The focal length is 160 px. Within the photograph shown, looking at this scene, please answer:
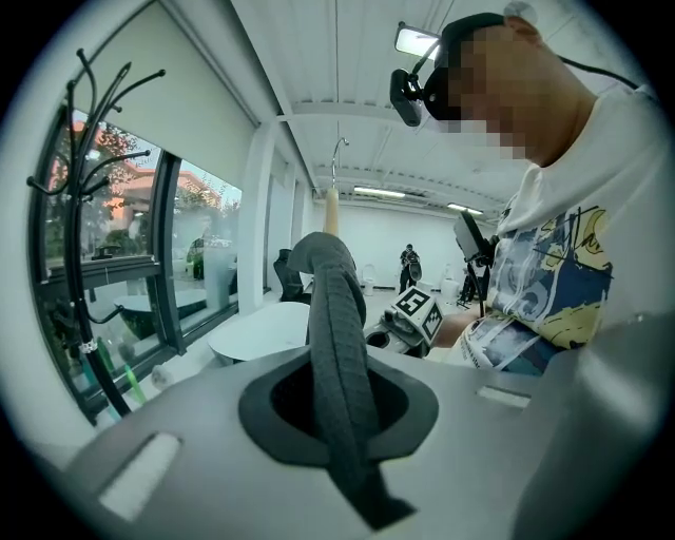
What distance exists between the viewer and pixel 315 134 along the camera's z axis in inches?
74.58

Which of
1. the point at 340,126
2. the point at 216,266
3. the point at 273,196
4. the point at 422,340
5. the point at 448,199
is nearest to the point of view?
the point at 422,340

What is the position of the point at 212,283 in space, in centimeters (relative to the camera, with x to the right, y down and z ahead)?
(-124.3, 15.4, 134.0)

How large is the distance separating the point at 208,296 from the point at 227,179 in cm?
110.9

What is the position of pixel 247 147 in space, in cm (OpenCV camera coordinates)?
(-91.1, -121.8, 124.9)

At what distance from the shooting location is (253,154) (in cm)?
131.7

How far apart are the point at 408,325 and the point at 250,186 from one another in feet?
5.729

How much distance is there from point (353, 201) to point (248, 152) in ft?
10.305

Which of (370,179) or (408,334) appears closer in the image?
(408,334)

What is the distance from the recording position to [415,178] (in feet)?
9.618

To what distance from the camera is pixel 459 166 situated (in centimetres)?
208.6

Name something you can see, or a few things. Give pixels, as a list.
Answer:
- ribbed grey strip (338, 327)
- coat rack (75, 211)

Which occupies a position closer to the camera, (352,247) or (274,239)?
(274,239)

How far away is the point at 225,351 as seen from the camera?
702mm

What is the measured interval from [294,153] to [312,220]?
6.997ft

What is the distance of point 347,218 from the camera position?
4.213m

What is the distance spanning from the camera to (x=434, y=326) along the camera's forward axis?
256 mm

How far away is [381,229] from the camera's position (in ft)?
13.960
